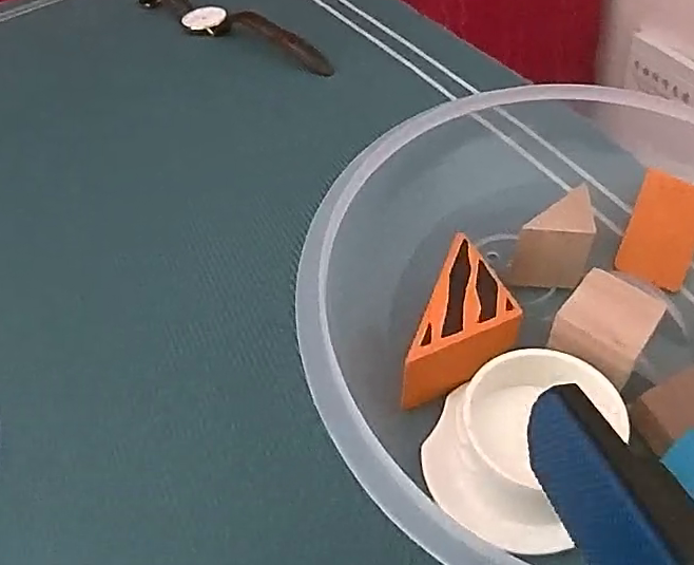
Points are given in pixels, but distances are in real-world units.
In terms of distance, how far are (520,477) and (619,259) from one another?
0.12 m

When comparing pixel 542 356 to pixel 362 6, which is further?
pixel 362 6

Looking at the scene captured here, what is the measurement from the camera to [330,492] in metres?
0.19

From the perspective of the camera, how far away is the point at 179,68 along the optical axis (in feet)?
1.18

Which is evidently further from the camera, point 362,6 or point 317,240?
point 362,6

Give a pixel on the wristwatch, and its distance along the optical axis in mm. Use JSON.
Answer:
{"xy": [225, 21], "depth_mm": 378}

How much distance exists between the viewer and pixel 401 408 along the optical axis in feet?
0.67

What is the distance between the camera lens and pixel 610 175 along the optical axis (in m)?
0.28

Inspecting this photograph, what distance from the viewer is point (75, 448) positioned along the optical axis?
20.0 centimetres

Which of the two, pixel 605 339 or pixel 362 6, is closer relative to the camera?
pixel 605 339

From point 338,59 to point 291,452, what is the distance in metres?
0.24

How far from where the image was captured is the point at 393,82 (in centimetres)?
34.0

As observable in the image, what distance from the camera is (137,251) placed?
10.30 inches

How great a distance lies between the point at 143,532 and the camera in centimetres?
18.1

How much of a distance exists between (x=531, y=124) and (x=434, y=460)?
0.16 metres

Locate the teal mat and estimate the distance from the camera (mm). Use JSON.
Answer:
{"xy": [54, 357], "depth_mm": 224}

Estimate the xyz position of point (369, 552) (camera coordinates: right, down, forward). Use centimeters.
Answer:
(0.8, 7.8, 17.8)

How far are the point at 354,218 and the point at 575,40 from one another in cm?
75.1

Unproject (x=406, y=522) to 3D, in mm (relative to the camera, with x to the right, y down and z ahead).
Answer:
(15, 59, 152)
